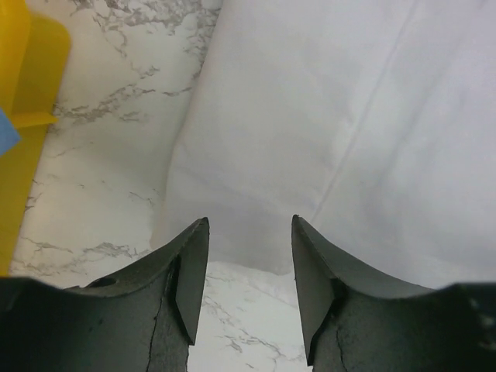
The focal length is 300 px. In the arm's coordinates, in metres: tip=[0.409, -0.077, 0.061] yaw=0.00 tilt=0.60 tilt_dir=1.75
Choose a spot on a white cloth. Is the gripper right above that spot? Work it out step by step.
White cloth: at (343, 114)
Spot straight below the gripper: (258, 195)
Offset right in the image ≈ 0.049 m
Offset up in the image ≈ 0.051 m
Image right, in the arm's axes = (cos(yaw), sin(yaw)) = (cos(0.00), sin(0.00)) = (1.000, 0.000)
Image up, in the arm's axes = (-sin(yaw), cos(yaw)) = (0.000, 1.000)
Move = offset right × image right + offset up × image up = 0.049 × (1.000, 0.000) + 0.051 × (0.000, 1.000) = (0.049, 0.051) m
New position = tip + move = (0.409, -0.077) + (0.049, 0.051) = (0.458, -0.026) m
Length of the move = √(0.049² + 0.051²) = 0.071 m
Lined up (within 0.02 m)? 0.071 ≥ 0.02, so no
